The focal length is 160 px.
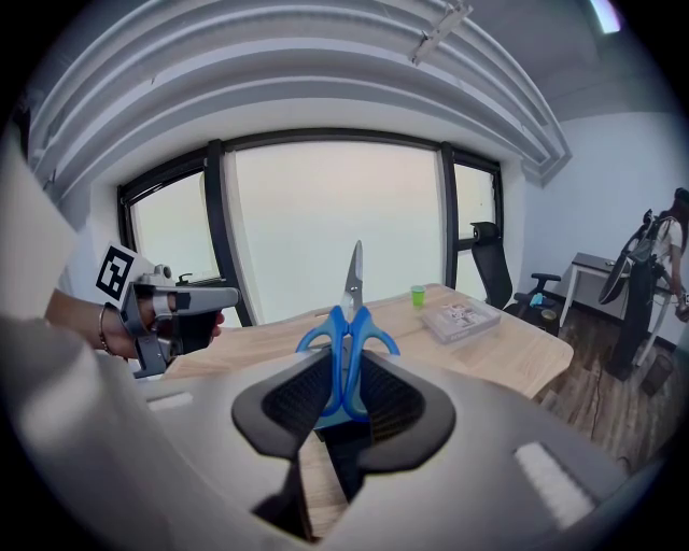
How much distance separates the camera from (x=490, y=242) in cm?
100.2

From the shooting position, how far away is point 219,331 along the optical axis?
7.80 inches

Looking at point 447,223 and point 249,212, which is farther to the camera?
point 447,223

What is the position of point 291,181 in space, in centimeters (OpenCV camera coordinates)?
(-35.7, -58.2, 93.0)

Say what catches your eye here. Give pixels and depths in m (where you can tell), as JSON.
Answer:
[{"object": "small green cup", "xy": [417, 296], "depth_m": 0.732}, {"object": "scissors", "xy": [348, 342]}, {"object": "clear flat case", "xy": [461, 315]}]

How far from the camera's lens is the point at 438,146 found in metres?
1.057

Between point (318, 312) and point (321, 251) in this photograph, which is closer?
point (318, 312)

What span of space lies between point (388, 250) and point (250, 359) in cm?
109.8

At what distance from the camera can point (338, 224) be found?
42.39 inches

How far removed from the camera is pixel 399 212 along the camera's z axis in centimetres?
117.3

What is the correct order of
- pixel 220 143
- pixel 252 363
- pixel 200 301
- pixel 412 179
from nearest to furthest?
pixel 200 301 < pixel 252 363 < pixel 220 143 < pixel 412 179

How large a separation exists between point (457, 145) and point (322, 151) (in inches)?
46.81

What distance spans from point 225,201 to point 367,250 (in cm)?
100.2

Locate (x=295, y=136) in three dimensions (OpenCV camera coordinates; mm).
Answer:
(-317, -840, 804)

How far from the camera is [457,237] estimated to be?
4.118 ft

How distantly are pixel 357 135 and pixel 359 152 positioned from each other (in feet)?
0.391

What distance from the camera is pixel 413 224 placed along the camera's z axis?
48.32 inches

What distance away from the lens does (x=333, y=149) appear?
937mm
